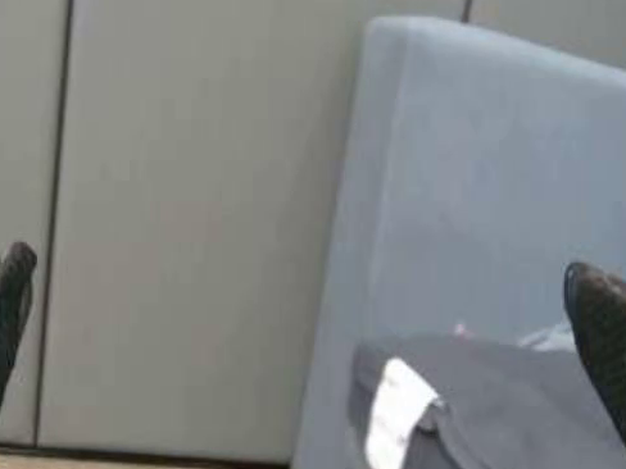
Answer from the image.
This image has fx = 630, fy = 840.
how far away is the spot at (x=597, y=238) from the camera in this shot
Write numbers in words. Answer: Eighty-seven centimetres.
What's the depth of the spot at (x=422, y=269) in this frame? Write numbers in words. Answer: Seventy-nine centimetres.
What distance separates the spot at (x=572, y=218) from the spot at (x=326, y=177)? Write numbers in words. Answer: Thirty-three centimetres.
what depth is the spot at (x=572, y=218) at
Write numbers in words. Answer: Eighty-five centimetres.
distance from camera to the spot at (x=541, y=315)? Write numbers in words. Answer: Eighty-five centimetres.
